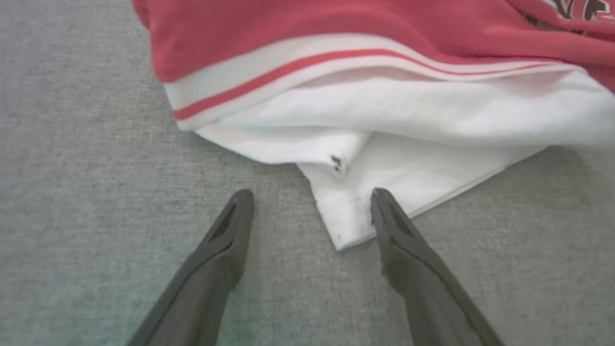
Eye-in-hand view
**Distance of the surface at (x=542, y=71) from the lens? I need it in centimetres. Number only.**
10.6

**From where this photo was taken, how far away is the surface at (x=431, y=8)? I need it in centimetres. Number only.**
10.8

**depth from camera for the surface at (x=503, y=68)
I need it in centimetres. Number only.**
10.8

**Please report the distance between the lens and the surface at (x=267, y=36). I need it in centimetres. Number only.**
10.0

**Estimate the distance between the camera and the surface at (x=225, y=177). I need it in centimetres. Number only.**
10.7

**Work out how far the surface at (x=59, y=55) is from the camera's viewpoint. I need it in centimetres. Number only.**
12.4

